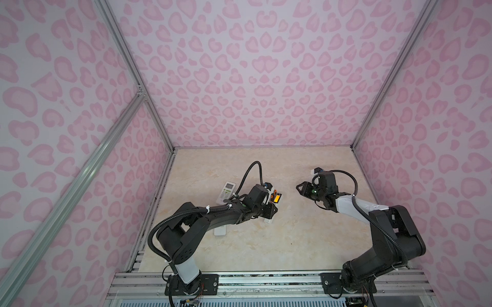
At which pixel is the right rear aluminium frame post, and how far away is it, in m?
(423, 17), 0.727 m
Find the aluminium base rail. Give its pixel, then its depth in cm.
(410, 283), 76.4 cm
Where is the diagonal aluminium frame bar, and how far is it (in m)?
(61, 206), 0.535 m
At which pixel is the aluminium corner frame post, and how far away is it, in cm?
(108, 16), 70.4 cm
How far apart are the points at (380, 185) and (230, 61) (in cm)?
100.2
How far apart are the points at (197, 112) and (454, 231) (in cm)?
120.6
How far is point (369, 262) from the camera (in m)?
0.56
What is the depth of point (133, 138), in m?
0.90
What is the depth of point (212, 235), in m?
0.87
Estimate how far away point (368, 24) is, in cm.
77.1
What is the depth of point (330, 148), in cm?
123.7
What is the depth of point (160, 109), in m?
1.04
